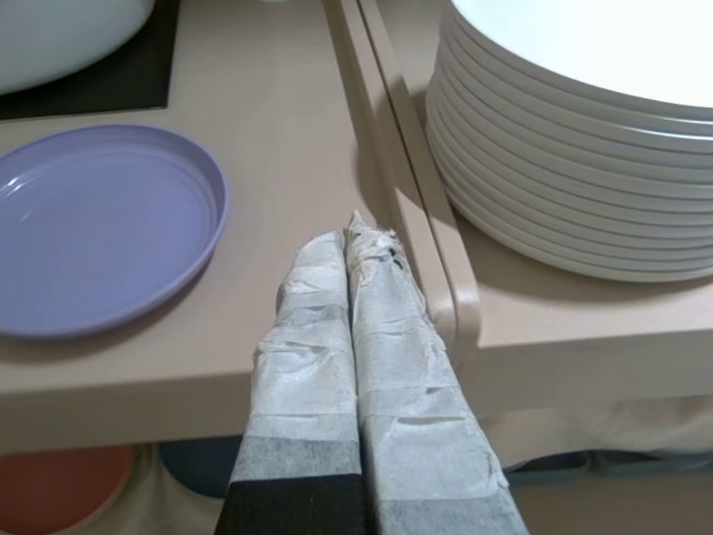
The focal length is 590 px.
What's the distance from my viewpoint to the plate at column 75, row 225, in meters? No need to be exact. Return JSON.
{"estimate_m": 0.39}
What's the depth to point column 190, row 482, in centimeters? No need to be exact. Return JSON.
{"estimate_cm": 66}
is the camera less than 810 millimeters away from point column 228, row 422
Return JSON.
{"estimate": true}
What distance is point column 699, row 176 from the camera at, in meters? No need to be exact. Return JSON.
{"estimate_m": 0.29}
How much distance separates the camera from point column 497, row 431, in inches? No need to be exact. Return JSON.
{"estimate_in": 25}
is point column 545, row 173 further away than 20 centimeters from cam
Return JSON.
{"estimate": true}
